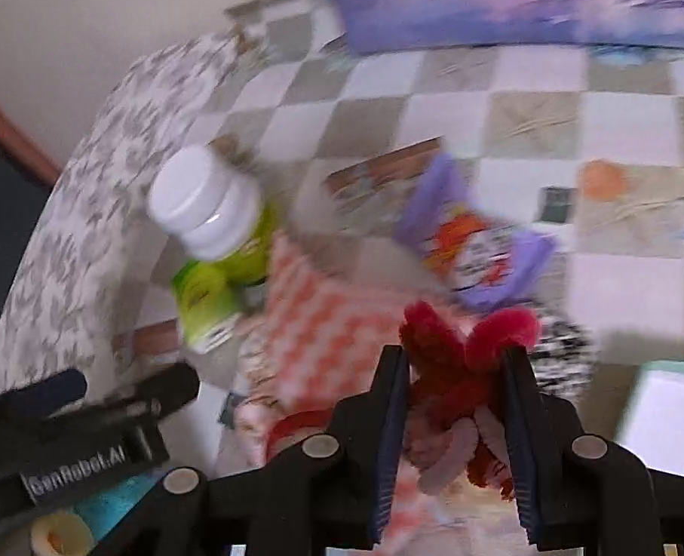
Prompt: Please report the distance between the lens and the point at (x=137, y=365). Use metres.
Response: 0.356

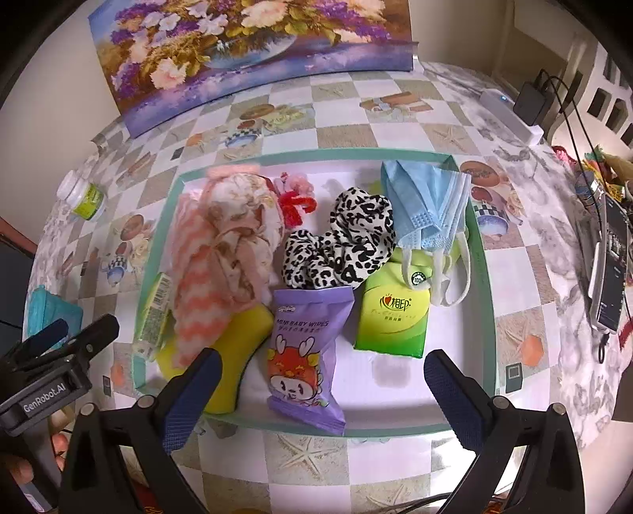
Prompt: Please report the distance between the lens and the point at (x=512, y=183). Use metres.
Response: 0.202

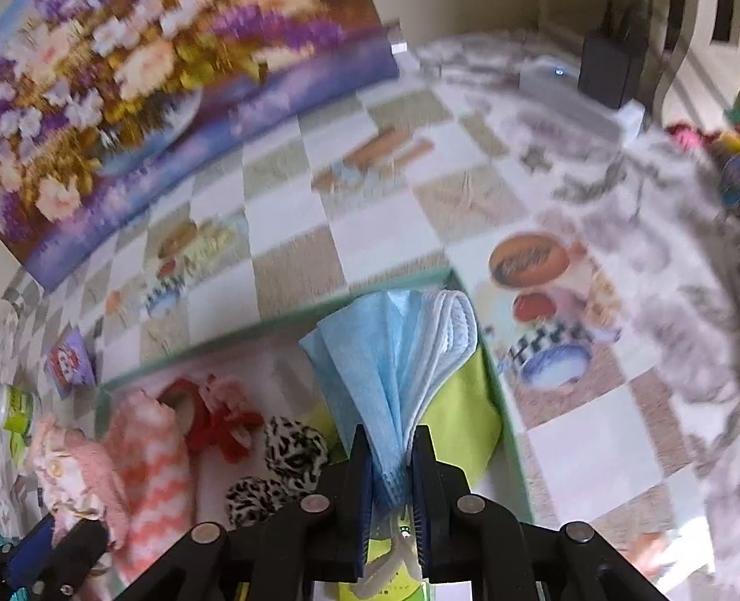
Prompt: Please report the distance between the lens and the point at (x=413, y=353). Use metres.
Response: 0.119

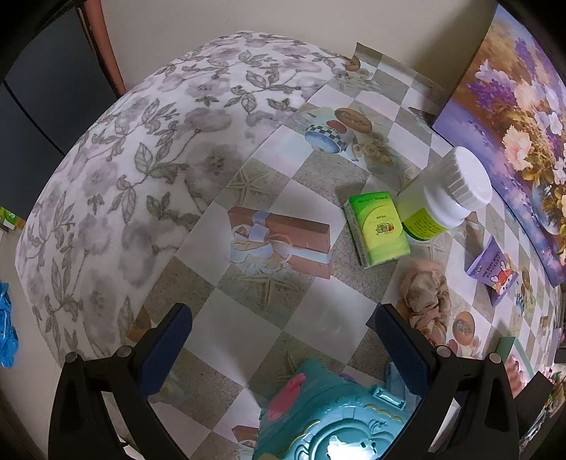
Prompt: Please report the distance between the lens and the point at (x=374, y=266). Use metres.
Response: 0.179

